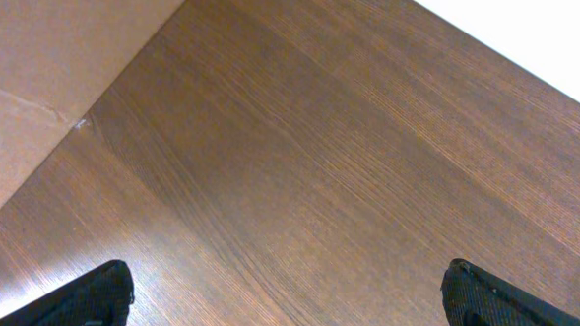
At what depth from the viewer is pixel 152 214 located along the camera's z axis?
1.417ft

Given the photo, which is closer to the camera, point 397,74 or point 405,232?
point 405,232

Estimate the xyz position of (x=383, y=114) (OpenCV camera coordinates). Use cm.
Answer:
(12.0, -6.2, 40.8)

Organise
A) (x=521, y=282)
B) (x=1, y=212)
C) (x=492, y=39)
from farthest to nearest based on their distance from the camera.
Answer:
1. (x=1, y=212)
2. (x=492, y=39)
3. (x=521, y=282)

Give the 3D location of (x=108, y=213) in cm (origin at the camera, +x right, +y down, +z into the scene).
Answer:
(-25.1, 7.0, 44.2)

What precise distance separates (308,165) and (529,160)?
0.261 meters

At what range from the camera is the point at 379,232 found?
383mm

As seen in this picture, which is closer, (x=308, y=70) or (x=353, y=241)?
(x=353, y=241)

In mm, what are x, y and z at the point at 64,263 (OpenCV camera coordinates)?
(-311, 139, 439)

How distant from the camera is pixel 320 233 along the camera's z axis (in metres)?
0.393

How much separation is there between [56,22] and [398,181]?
444 mm

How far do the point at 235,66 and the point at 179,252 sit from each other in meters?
0.265

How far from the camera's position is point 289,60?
443mm

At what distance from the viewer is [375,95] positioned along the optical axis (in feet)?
1.361

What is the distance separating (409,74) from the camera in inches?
16.26

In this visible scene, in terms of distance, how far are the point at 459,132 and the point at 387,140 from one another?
8.7 cm

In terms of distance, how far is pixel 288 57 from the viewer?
44.4 centimetres

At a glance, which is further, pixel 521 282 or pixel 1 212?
pixel 1 212

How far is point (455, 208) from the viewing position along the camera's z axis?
1.229 ft

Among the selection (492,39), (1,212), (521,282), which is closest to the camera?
(521,282)

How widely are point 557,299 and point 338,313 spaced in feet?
0.780

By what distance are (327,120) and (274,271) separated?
0.663 feet

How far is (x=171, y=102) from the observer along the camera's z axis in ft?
1.505
